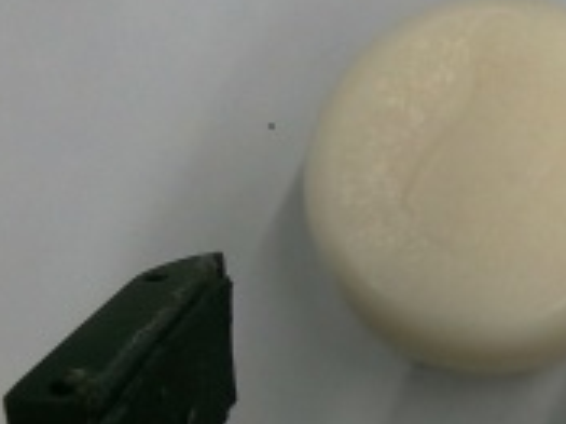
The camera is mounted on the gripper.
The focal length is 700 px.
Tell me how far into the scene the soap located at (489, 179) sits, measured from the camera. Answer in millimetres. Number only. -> 110
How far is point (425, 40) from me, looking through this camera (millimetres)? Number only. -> 120
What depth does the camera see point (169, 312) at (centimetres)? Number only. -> 8.4
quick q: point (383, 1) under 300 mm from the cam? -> Yes.
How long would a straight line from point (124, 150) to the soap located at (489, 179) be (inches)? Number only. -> 3.8
